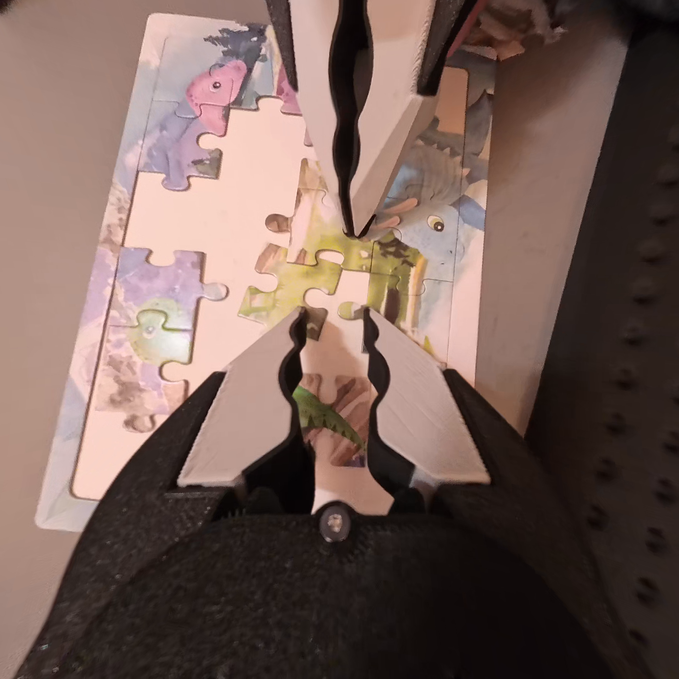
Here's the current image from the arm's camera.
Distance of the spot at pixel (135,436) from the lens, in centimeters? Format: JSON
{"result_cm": 15}
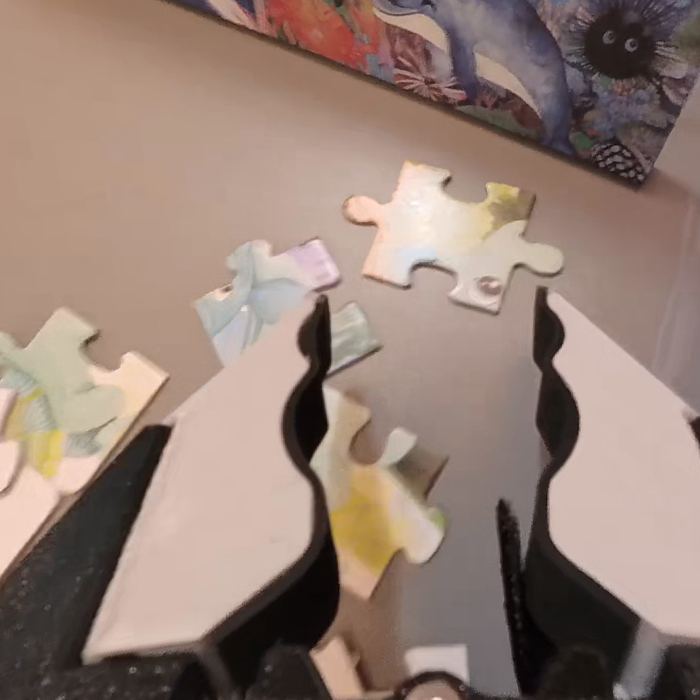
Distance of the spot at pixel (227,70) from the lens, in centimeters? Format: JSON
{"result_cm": 23}
